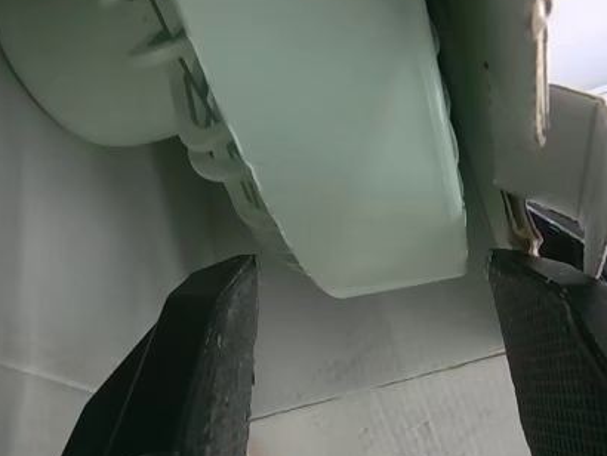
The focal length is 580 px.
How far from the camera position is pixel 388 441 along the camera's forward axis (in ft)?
0.478

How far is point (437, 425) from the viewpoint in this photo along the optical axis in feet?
0.471

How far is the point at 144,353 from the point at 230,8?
0.042 m

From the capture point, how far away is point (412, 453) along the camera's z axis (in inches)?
5.82

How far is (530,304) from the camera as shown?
3.19 inches

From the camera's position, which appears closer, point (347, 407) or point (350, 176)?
point (350, 176)

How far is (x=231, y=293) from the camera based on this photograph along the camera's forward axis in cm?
8.3

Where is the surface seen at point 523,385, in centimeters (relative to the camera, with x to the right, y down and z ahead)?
(3.4, 2.4, 8.6)

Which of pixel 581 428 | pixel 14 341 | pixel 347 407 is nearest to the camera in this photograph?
pixel 581 428

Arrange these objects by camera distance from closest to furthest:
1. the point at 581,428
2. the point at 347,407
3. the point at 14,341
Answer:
the point at 581,428 < the point at 14,341 < the point at 347,407

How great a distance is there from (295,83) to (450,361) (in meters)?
0.090

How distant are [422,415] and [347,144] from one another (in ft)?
0.301

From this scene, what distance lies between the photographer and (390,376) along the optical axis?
0.453 feet

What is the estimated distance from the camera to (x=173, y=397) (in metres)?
0.066

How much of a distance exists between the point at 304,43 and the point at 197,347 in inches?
1.50

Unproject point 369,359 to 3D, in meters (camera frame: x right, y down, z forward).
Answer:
(0.016, 0.032, 0.139)

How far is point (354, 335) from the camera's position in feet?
0.464

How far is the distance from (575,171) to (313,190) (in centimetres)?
3.6

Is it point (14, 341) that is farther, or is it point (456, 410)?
point (456, 410)

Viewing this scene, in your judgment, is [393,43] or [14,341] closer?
[393,43]

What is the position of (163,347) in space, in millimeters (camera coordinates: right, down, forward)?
(-17, 15, 72)

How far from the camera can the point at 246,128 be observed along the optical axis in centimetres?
7.3
